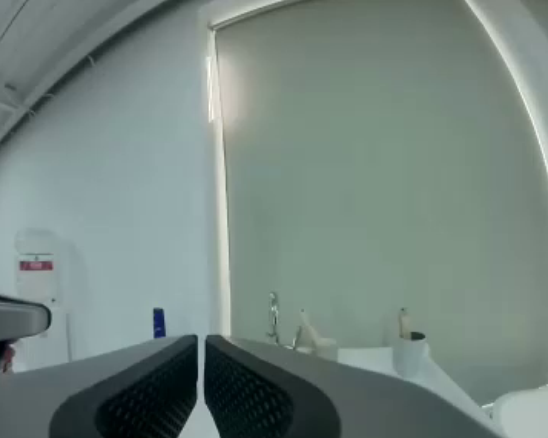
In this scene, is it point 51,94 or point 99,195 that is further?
point 51,94

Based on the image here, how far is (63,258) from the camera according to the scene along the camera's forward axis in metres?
1.005

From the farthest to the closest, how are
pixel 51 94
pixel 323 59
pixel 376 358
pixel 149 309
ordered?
pixel 51 94 > pixel 323 59 > pixel 149 309 > pixel 376 358

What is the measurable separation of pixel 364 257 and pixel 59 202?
174.3cm

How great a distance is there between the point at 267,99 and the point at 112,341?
4.579ft

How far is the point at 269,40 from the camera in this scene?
41.76 inches

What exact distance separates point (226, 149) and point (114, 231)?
0.680 metres

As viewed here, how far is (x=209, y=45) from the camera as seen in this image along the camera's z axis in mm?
1042

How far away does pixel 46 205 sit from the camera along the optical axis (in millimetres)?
1121

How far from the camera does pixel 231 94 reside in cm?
106.7

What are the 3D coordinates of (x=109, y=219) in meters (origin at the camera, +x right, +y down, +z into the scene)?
(-0.807, 0.002, 0.957)

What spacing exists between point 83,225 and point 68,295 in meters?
0.451

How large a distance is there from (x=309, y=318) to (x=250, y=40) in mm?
1380

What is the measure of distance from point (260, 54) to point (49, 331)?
1.901 metres

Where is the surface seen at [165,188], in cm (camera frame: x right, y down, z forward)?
(-46.1, -13.4, 90.8)

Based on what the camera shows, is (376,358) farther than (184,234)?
No

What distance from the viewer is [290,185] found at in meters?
0.954

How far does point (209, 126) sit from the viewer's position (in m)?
0.935

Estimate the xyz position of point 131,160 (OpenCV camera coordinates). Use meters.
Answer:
(-0.693, -0.297, 0.976)

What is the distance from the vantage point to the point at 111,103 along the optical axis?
1083 millimetres

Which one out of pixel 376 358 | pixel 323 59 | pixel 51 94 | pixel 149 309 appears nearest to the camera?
pixel 376 358

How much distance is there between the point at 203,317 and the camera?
2.624ft

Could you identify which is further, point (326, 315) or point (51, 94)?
point (51, 94)
